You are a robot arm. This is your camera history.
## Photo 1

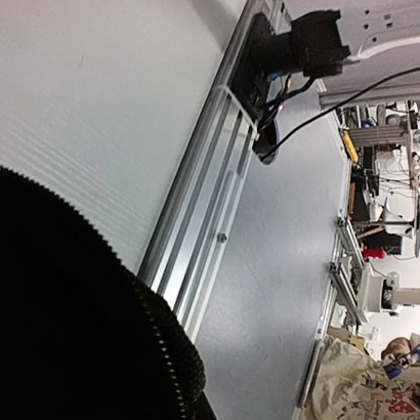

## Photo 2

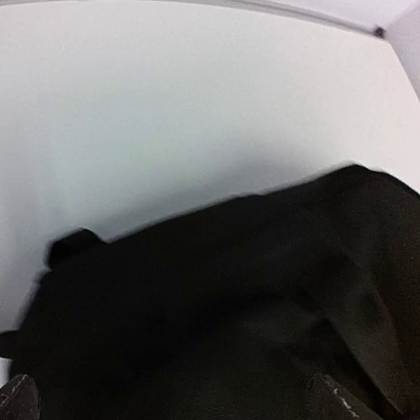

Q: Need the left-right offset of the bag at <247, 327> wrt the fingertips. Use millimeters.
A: 35 millimeters right
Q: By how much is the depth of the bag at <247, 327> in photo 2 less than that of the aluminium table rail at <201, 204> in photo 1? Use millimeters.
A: 206 millimeters
